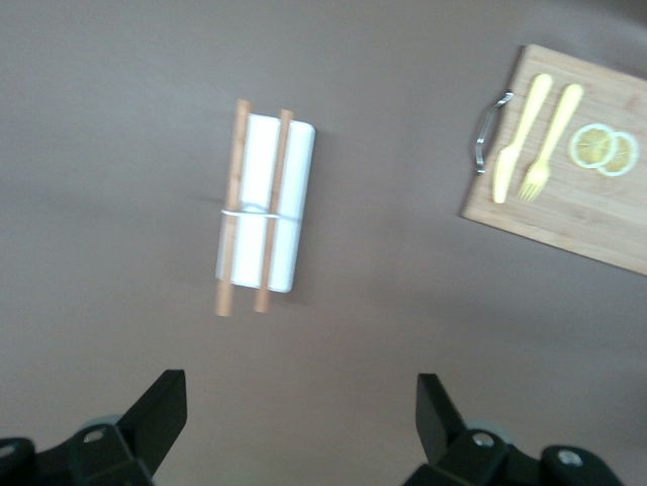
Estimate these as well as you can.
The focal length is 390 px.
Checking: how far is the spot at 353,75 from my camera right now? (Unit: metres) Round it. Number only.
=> 0.53
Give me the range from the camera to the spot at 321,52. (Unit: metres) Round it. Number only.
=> 0.52
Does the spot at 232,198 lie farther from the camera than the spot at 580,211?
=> no
